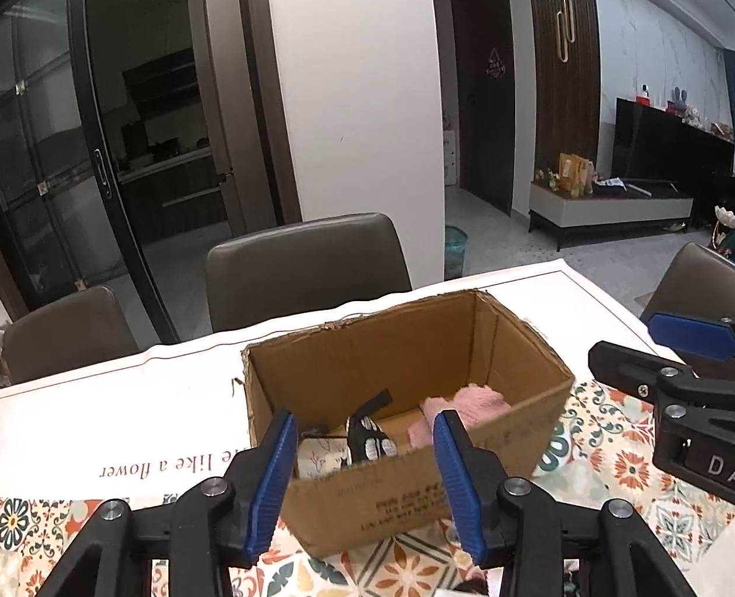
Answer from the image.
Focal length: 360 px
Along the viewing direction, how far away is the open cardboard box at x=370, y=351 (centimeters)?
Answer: 33.7 centimeters
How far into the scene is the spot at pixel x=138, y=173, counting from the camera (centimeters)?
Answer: 262.1 centimeters
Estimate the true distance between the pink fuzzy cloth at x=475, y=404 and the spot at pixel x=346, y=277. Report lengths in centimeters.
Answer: 40.9 centimeters
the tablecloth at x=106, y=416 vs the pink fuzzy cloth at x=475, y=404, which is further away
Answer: The tablecloth
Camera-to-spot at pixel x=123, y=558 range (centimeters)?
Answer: 4.7 centimeters
